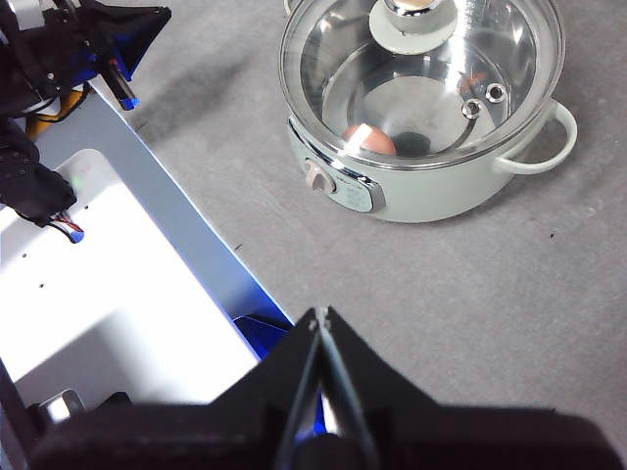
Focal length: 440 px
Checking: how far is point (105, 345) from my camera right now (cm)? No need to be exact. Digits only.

47

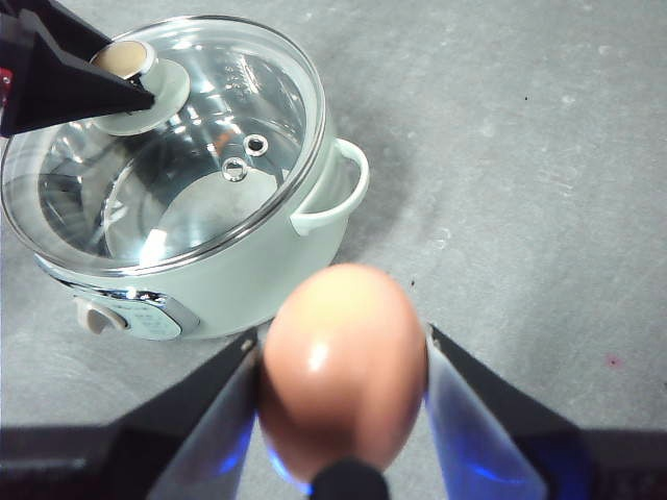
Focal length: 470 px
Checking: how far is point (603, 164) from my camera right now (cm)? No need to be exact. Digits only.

43

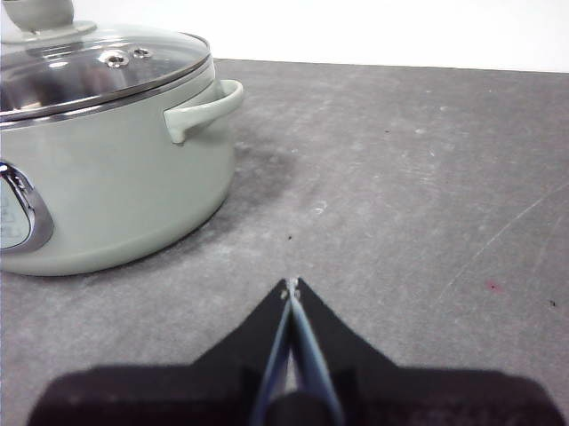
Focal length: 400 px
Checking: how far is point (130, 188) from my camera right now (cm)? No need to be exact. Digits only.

28

